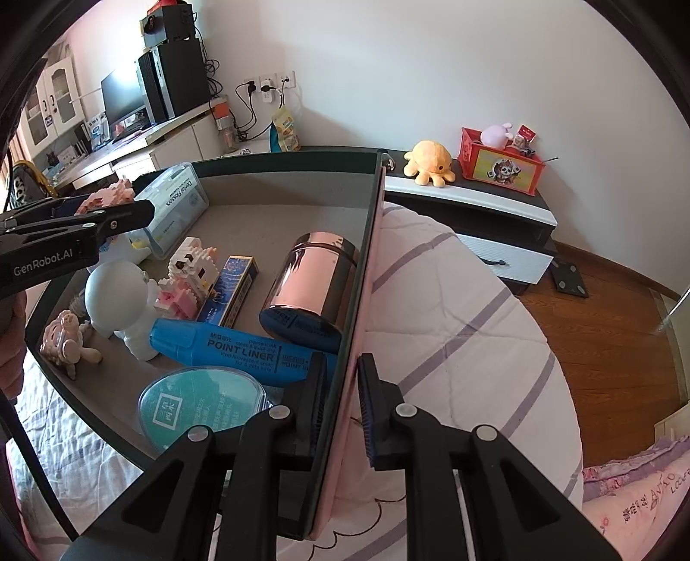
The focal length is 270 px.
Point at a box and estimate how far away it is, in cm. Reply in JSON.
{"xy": [221, 306], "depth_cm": 15.3}
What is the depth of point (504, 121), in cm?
79.3
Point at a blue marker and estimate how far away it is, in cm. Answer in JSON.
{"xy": [192, 343], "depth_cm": 11.8}
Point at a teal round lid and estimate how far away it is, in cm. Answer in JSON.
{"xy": [219, 398], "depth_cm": 9.8}
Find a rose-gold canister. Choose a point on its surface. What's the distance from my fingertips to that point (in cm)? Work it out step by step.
Where the fingertips would meet: at (342, 369), depth: about 12.9 cm
Rose-gold canister: at (305, 306), depth: about 11.7 cm
Ahead = object depth - fingertip depth = 11.7 - 12.9 = -1.2 cm
Right of the fingertips: about -1.6 cm
Down from the fingertips: about -3.2 cm
Distance = sqrt(ahead^2 + right^2 + down^2) = sqrt((-1.2)^2 + (-1.6)^2 + (-3.2)^2) = 3.8 cm
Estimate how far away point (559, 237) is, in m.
1.118
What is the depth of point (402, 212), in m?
0.233
